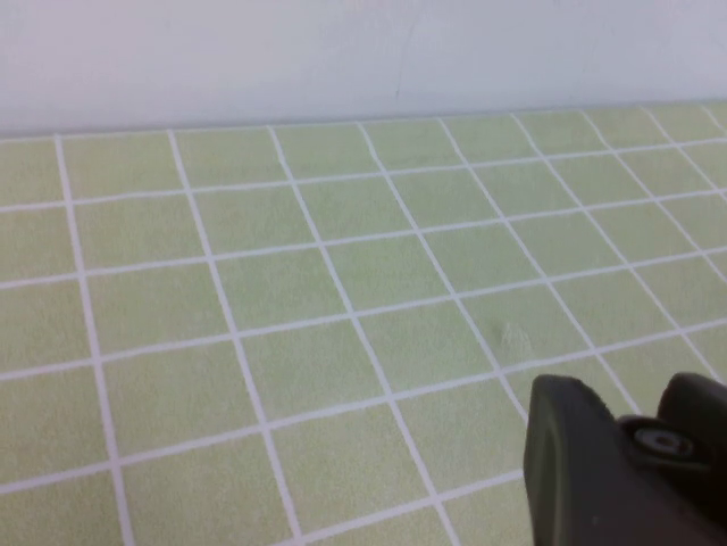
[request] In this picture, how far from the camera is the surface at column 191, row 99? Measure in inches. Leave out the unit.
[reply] 13.0
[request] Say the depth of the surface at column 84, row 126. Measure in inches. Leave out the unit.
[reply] 12.7
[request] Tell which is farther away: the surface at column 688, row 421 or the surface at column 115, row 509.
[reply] surface at column 115, row 509
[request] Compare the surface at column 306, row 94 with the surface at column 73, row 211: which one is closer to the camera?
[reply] surface at column 73, row 211
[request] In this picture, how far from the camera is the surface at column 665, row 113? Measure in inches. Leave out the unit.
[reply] 16.9
